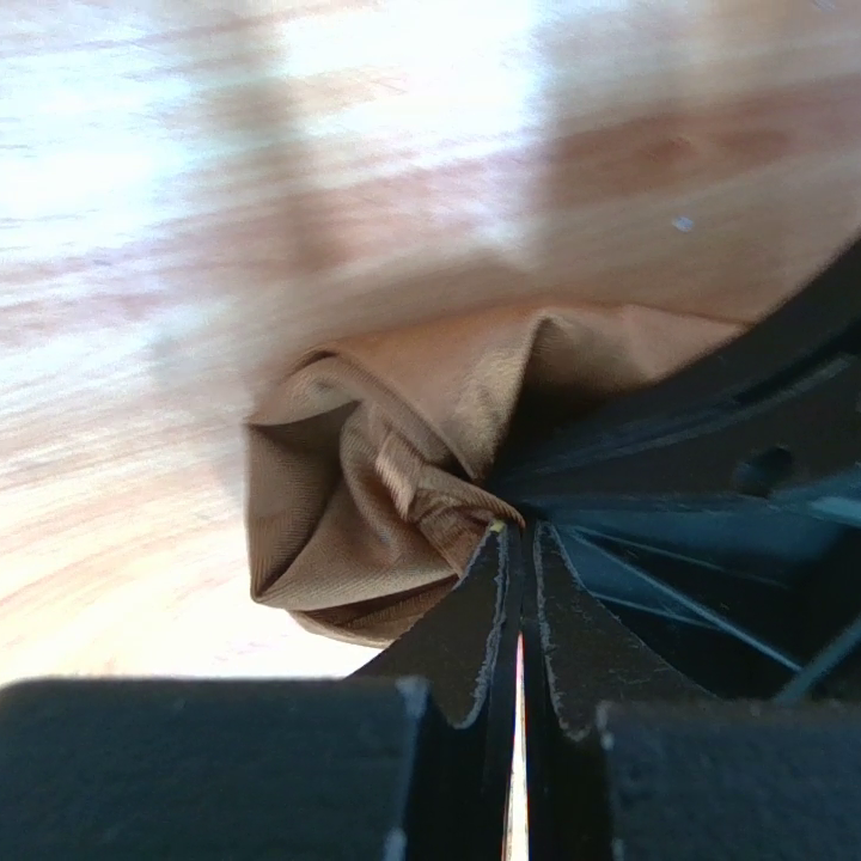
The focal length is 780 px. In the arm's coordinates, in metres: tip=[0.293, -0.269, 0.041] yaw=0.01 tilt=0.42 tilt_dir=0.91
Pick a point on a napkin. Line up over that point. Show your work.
Napkin: pixel (362, 484)
Where the gripper would land: (486, 449)
Error right in the picture: about -0.028 m
Error up in the picture: about 0.005 m, after correcting for the viewing angle (in raw pixels, the point is below the landing spot)
Picture right, in the arm's axes = (cos(yaw), sin(yaw)) = (cos(0.01), sin(0.01)) = (1.000, 0.010)
Picture up, in the arm's axes = (-sin(yaw), cos(yaw)) = (-0.010, 1.000)
Move = error right * picture right + error up * picture up = -0.028 * (1.000, 0.010) + 0.005 * (-0.010, 1.000) = (-0.028, 0.005) m
Goal = tip + move = (0.293, -0.269) + (-0.028, 0.005) = (0.265, -0.264) m
Length of the move = sqrt((-0.028)^2 + 0.005^2) = 0.028 m
Already lined up (within 0.02 m)? 0.028 >= 0.02, so no
